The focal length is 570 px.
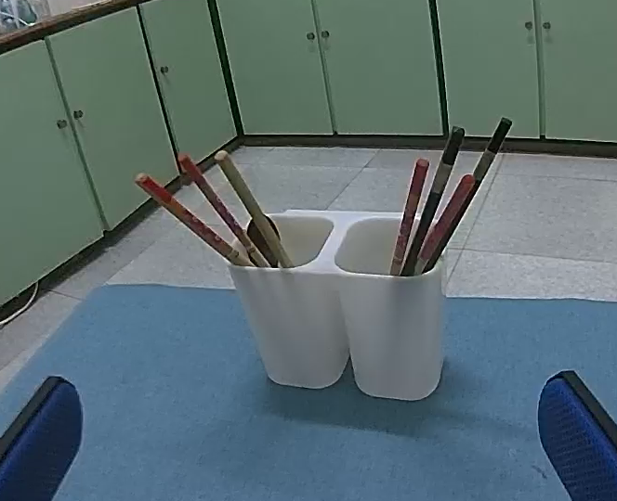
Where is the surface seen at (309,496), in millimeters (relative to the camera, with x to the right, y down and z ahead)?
(1, 164, 354)

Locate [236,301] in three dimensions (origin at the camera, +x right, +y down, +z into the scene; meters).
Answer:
(-0.072, 0.052, 0.572)

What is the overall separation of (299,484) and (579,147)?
6.085ft

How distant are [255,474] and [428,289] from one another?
0.576 ft

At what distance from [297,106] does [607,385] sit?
206.2 cm

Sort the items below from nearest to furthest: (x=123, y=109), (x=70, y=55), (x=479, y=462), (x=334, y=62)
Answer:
(x=479, y=462)
(x=70, y=55)
(x=123, y=109)
(x=334, y=62)

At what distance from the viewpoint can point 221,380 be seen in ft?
1.539

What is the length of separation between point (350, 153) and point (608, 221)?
1.066 m

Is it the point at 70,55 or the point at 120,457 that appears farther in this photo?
the point at 70,55

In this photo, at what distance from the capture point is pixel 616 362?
398 mm

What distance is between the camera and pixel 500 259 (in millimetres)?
1428

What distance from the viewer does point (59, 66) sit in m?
1.578

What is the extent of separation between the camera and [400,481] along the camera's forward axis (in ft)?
1.155

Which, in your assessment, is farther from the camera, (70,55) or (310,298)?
(70,55)

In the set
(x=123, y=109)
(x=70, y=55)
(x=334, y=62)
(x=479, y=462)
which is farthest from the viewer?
(x=334, y=62)

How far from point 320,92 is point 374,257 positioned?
1.922m

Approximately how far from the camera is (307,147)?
237.5 cm

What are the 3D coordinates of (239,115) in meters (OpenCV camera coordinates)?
(-0.306, -0.594, 2.460)

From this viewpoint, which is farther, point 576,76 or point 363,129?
point 363,129

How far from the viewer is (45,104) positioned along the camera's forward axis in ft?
5.125

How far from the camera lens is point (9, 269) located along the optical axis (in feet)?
5.029

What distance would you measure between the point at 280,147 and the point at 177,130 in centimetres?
48.8

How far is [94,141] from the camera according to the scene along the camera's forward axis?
175.2cm
